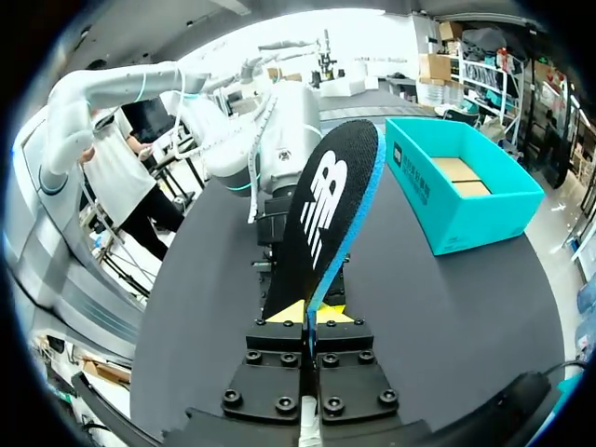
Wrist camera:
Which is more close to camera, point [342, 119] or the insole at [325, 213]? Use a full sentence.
Checking point [342, 119] against the insole at [325, 213], the one with less depth is the insole at [325, 213].

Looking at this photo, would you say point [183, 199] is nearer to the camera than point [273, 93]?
No.

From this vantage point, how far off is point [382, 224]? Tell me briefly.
Point [382, 224] is at a depth of 385mm.

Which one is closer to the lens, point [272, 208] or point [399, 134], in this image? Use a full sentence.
The nearer to the camera, of point [272, 208] and point [399, 134], is point [272, 208].

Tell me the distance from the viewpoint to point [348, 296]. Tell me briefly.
The camera depth at point [348, 296] is 298mm.

